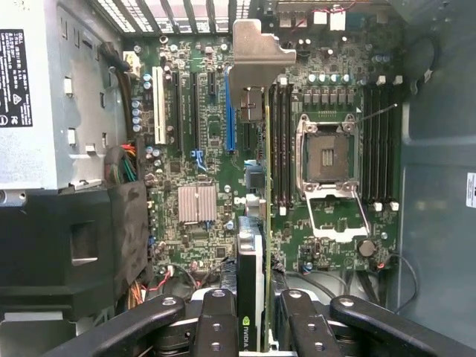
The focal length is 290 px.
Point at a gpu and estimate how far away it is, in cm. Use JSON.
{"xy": [251, 257], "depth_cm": 12.5}
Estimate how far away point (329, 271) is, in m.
0.37
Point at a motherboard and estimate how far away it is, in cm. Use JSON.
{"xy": [201, 155], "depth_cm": 34.5}
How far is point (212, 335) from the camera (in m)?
0.08
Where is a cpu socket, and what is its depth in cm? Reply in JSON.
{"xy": [328, 149], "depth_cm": 35.1}
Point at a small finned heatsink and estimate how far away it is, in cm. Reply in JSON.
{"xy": [198, 202], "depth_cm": 34.9}
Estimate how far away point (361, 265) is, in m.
0.37
